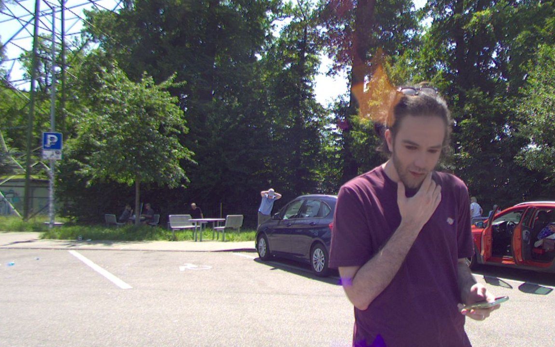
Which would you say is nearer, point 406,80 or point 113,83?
point 406,80

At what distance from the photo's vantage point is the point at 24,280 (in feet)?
29.7

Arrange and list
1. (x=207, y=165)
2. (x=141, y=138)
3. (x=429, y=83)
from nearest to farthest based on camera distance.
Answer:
1. (x=429, y=83)
2. (x=141, y=138)
3. (x=207, y=165)

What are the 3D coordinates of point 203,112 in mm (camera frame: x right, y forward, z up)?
(-4207, 29009, 3378)

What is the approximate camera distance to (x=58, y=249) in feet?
47.7

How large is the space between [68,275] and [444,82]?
31.0 feet

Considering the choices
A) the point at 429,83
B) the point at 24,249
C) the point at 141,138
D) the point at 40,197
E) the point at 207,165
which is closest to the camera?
the point at 429,83

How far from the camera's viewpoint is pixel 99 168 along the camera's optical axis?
1811 cm

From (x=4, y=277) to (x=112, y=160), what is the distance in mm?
10282

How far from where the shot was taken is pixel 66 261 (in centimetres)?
1183

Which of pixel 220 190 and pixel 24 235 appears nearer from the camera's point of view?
pixel 24 235

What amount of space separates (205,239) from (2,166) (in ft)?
143

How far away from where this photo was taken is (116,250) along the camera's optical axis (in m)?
14.2

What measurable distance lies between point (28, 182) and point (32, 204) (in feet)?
5.45

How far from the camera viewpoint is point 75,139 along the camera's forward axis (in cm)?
3249

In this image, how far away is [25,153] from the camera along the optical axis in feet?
116

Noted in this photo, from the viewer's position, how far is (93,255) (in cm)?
1294

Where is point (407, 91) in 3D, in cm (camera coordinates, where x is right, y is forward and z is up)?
(40, 143, 24)

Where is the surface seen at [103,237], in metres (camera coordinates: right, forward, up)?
(-5.90, 17.32, -2.14)

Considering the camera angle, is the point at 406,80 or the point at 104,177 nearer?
the point at 406,80

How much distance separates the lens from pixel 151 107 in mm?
19535

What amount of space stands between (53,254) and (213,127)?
15.2 metres

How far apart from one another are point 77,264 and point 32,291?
3.26m
